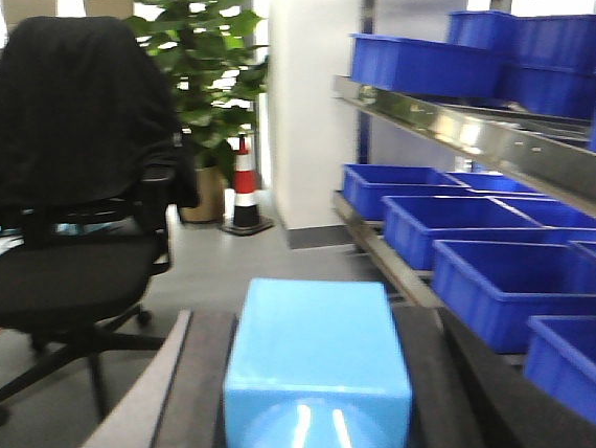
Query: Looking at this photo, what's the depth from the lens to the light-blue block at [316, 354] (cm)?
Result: 8.7 centimeters.
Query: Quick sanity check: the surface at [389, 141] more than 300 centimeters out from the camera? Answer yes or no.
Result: No.
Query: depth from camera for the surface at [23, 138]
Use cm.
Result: 162.1 centimeters.
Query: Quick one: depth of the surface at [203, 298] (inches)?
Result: 84.3 inches.
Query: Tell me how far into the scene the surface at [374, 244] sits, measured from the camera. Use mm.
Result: 1875 millimeters.
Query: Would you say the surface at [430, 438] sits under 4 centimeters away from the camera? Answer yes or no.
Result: No.
